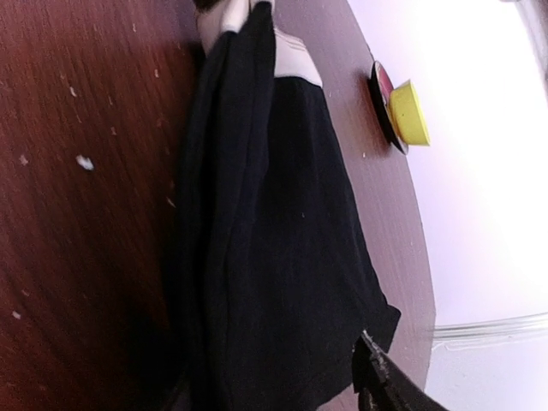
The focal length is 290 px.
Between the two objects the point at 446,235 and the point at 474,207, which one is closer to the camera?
the point at 474,207

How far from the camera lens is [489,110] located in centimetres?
42.9

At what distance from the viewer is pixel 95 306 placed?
0.07 metres

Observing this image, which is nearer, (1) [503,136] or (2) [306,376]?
(2) [306,376]

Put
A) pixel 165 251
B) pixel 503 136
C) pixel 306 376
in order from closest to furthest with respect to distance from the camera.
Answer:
pixel 165 251
pixel 306 376
pixel 503 136

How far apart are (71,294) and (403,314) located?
0.38 metres

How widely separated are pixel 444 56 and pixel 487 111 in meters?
0.13

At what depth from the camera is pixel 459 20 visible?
38.9 cm

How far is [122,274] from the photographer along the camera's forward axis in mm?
79

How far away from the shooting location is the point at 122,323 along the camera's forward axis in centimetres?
7.5

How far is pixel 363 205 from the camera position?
0.26 meters

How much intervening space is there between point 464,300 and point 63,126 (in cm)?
79.3

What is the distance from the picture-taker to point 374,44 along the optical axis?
0.48m

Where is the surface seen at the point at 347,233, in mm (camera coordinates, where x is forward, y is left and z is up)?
(196, -48, -20)

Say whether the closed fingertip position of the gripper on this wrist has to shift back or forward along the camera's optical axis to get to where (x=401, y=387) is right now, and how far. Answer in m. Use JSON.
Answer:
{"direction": "back", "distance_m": 0.033}

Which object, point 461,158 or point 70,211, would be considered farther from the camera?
point 461,158

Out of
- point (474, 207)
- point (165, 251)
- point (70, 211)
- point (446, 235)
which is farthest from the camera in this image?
point (446, 235)

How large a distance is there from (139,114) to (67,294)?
65 millimetres

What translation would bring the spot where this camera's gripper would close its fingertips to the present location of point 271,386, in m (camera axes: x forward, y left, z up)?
(0.025, 0.005, -0.031)

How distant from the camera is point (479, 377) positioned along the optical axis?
0.48m

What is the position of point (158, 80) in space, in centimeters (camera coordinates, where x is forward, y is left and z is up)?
(10.1, 4.7, 4.9)

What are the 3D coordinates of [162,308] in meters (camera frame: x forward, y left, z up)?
(0.088, 0.039, -0.035)

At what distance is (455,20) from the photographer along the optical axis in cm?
39.1

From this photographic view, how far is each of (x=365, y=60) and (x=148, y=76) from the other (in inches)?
16.35

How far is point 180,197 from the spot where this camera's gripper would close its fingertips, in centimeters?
6.7

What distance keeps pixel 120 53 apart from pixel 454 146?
1.885ft

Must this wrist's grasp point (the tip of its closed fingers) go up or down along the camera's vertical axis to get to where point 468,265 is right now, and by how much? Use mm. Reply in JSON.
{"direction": "down", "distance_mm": 89}
